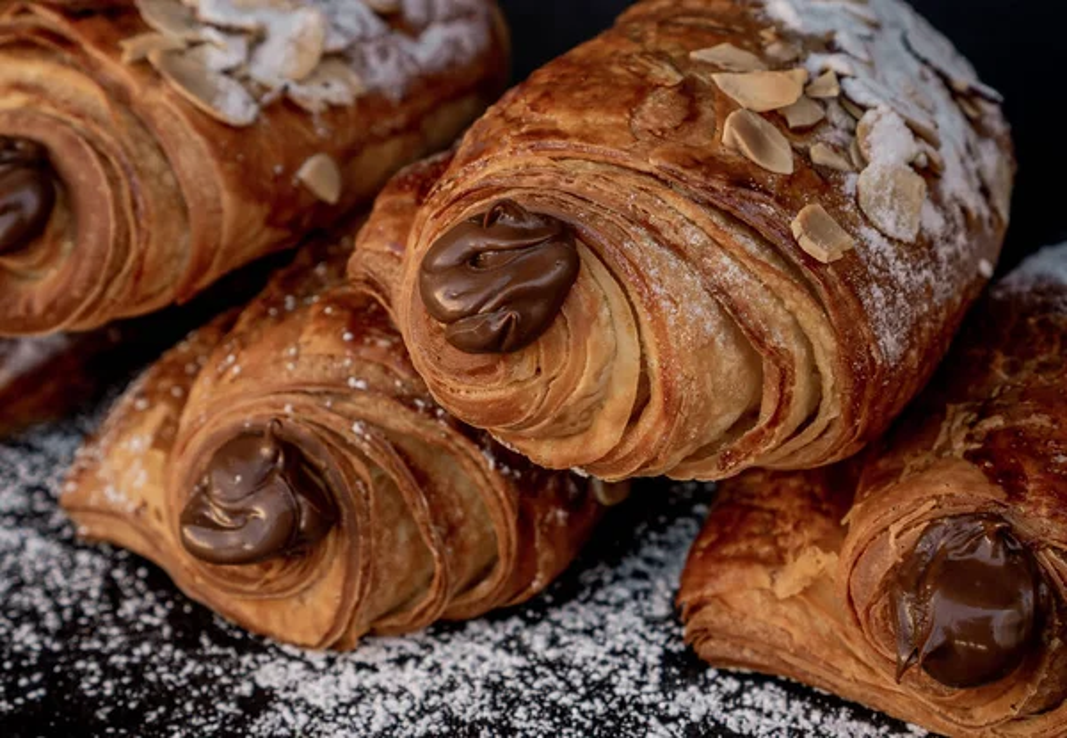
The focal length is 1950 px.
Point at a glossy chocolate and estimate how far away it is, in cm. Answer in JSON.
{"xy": [968, 601], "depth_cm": 26.9}
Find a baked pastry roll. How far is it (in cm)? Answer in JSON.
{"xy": [319, 475], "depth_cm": 31.2}
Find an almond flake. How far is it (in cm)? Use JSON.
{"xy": [207, 88], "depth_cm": 32.8}
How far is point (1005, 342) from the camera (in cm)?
31.5
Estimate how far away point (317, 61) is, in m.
0.34
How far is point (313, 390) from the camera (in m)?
0.31
